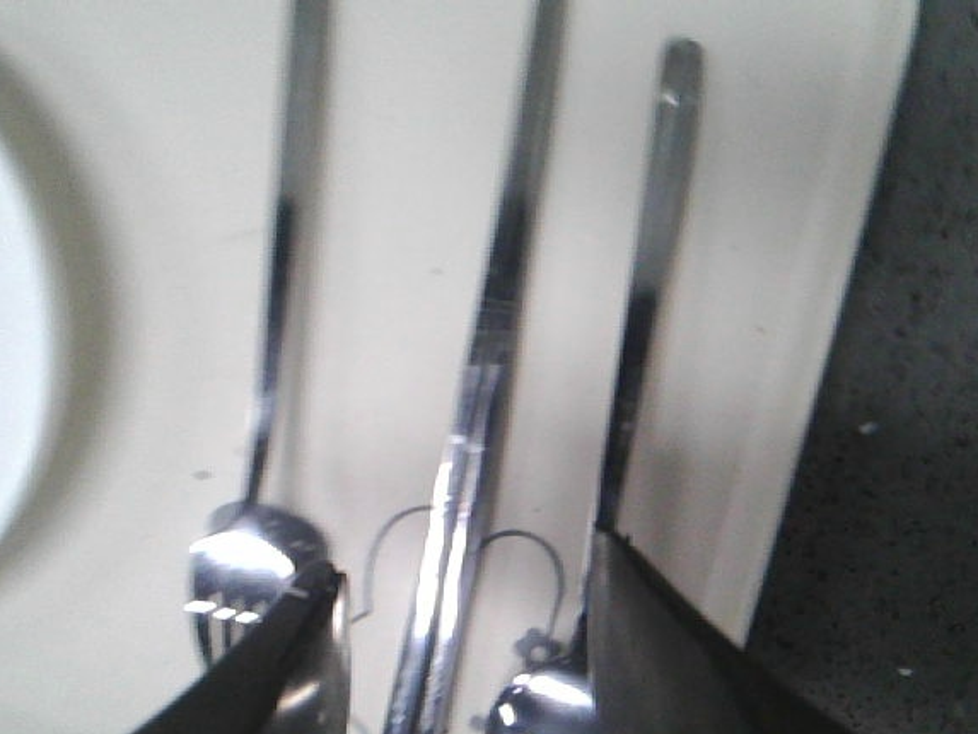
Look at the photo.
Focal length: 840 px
Input: teleop check: sideways distance from claw to the spoon at (543, 733) in mm?
Output: right by 17 mm
Input: Self-check: in my camera frame, up or down to aim at the spoon at (543, 733)?
Output: down
